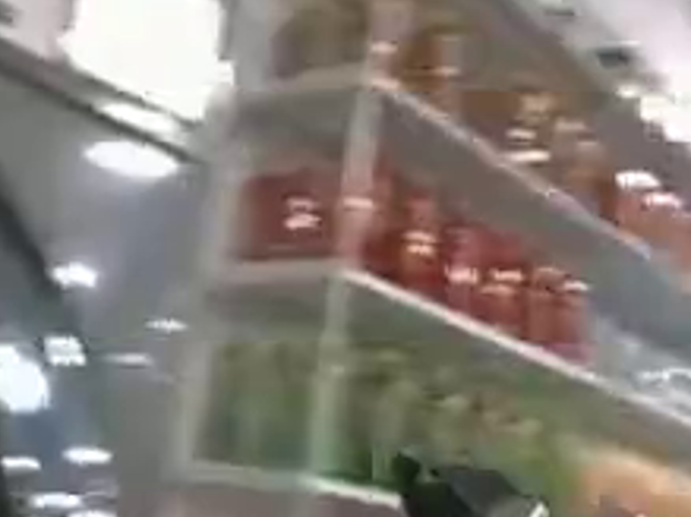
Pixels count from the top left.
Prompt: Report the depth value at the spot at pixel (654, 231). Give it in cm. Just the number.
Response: 278.4

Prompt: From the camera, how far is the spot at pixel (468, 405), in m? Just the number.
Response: 2.107

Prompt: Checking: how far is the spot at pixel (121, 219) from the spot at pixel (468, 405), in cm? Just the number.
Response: 157.0

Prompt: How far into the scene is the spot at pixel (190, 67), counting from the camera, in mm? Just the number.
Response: 660

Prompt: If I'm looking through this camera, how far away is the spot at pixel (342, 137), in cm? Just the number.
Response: 179.3

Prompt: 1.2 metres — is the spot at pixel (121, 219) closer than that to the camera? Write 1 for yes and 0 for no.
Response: 1

